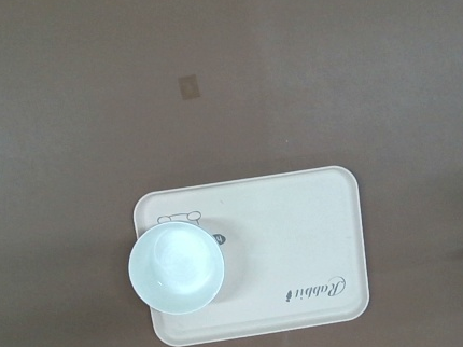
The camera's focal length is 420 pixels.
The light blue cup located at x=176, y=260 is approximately 12 cm in width.
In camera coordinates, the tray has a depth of 58 cm.
